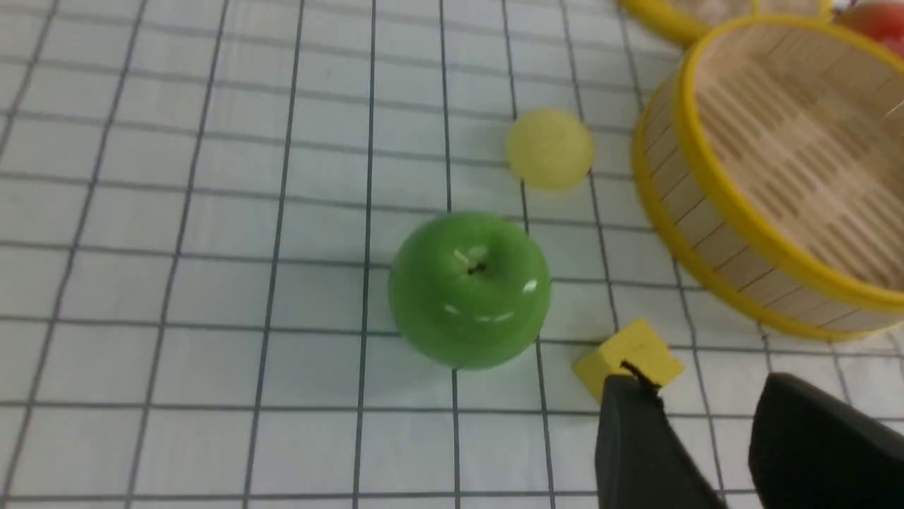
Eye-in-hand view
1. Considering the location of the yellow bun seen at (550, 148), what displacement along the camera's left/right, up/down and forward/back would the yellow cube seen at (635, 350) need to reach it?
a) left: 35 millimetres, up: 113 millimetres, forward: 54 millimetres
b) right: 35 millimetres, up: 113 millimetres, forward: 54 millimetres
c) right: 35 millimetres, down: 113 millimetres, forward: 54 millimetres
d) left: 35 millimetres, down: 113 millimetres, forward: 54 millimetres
a
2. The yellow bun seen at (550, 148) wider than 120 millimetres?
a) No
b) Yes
a
